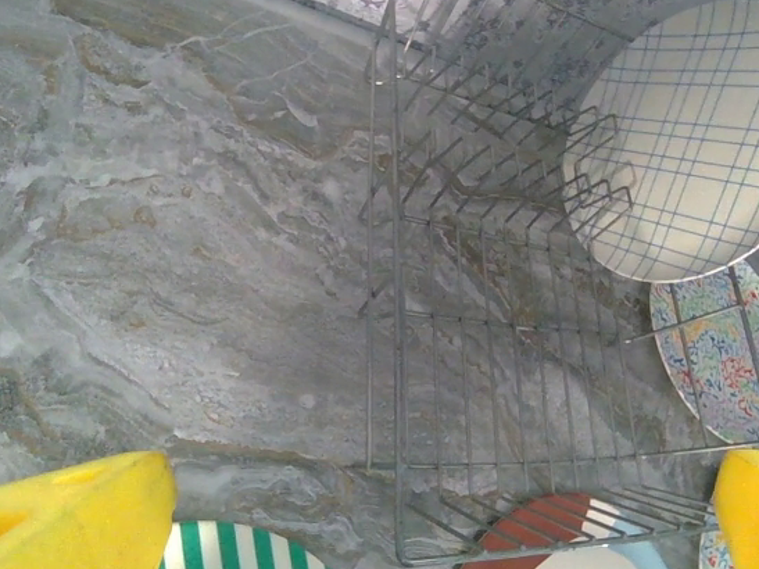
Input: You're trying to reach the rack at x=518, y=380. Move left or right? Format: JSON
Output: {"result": "right"}
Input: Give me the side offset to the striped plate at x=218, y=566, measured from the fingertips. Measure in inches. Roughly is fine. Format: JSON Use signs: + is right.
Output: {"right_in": -5}
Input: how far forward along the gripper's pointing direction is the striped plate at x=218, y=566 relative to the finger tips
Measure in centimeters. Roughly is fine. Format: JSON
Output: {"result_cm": 14}
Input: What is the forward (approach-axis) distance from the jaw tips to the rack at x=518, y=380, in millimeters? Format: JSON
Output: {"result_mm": 318}
